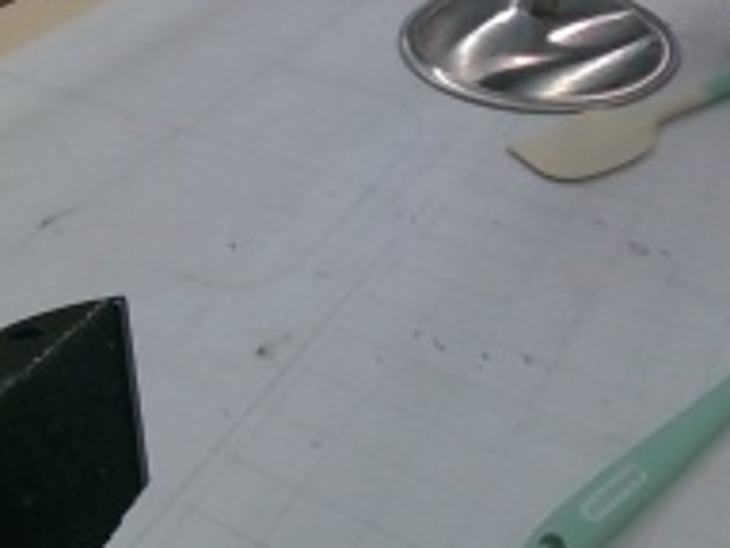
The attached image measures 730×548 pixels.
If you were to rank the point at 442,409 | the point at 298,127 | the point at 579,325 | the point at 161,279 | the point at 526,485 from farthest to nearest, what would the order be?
the point at 298,127, the point at 161,279, the point at 579,325, the point at 442,409, the point at 526,485

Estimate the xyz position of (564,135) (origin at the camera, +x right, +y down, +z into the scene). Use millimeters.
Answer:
(91, -63, 368)

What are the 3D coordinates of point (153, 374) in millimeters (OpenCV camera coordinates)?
(-68, 33, 278)

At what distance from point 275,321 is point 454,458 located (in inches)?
3.33

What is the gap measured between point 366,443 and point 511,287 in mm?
84

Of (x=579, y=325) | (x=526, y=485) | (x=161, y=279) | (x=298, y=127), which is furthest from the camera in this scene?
(x=298, y=127)

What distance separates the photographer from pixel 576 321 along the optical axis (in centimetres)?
28.4

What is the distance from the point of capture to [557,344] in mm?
277

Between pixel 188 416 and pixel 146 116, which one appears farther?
pixel 146 116

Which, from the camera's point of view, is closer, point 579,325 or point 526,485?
point 526,485

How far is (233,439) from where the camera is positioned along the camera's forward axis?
0.257 meters

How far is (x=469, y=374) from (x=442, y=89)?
0.596 ft

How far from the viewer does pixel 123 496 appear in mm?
94

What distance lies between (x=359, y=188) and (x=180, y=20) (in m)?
0.192

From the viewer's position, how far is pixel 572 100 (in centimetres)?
38.7

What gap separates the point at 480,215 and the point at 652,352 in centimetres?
9.3

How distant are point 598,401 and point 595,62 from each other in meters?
0.217

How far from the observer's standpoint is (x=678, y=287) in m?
0.293

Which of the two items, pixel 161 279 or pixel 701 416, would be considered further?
pixel 161 279

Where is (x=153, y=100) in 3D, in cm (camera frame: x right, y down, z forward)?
(-10.0, -8.3, 41.0)

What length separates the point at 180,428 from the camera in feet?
0.858

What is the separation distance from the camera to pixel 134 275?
1.033ft

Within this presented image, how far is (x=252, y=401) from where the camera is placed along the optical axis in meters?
0.267
